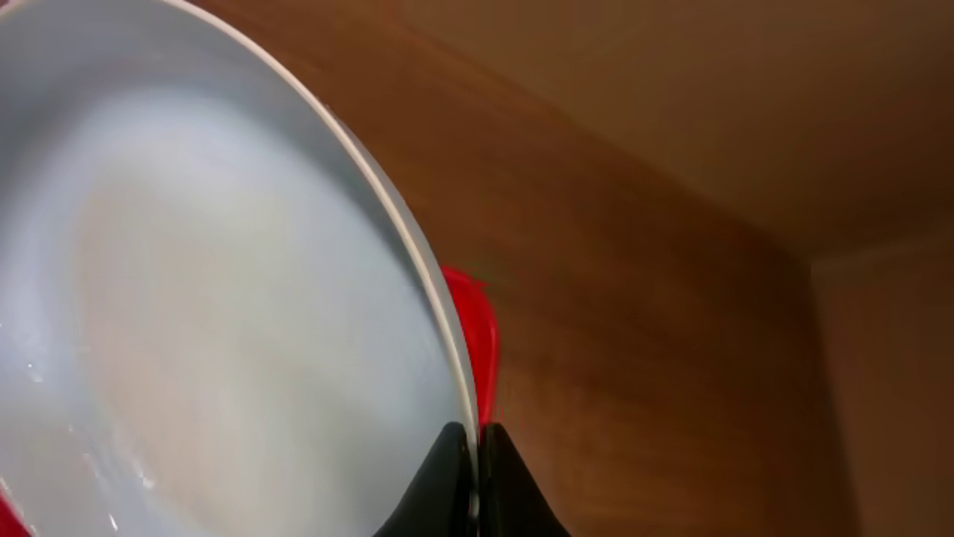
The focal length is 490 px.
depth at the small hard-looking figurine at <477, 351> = not visible
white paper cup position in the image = white paper cup not visible
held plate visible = yes
